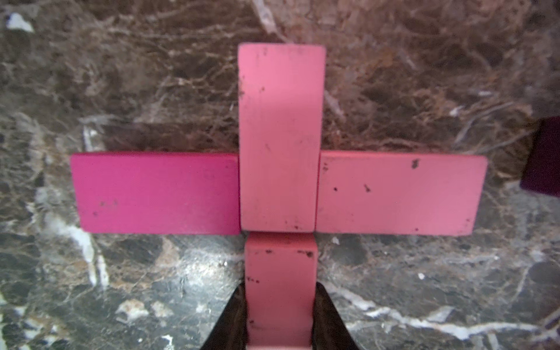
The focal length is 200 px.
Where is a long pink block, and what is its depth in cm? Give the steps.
Pixel: (281, 71)
Edge pixels: (239, 136), (320, 139)
Size in the image = √((320 - 239)² + (139 - 136)²) = 81 px
Real size ≈ 2.8 cm
Distance from the camera = focal length × real size / size in the image = 200 × 2.8 / 81 = 6.9 cm
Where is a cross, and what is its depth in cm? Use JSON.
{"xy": [284, 191], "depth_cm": 7.2}
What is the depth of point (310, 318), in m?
0.082
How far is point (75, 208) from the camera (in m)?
0.089
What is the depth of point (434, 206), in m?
0.073
